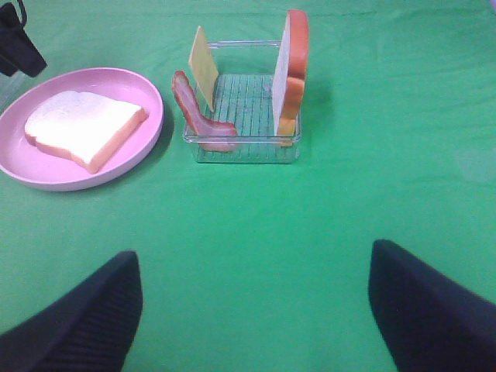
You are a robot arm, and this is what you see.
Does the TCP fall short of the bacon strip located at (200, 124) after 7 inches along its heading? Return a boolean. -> True
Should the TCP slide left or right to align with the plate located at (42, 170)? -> Left.
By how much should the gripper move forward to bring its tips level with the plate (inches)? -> 13.5 inches.
